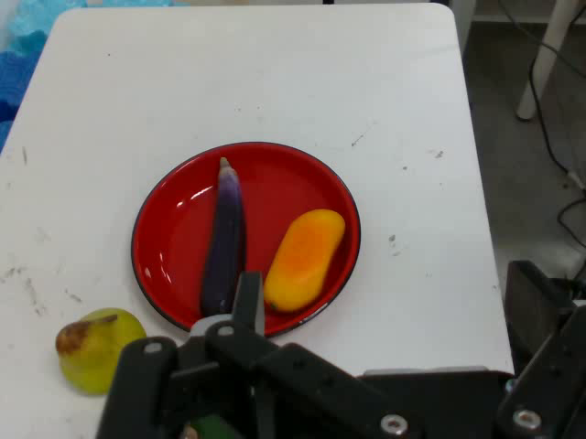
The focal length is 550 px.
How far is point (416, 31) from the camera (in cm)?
77.7
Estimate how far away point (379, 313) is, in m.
0.544
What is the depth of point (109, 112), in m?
0.710
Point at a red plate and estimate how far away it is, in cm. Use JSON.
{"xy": [286, 183], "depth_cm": 63.1}
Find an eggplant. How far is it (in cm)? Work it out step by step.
Position in the image: (226, 253)
Edge pixels: (213, 236), (244, 241)
Span in the image = √((244 - 213)² + (241 - 236)²) = 31 px
Physical span ≈ 3.3 cm
Depth = focal length × physical span / span in the image = 550 × 3.3 / 31 = 58.5 cm
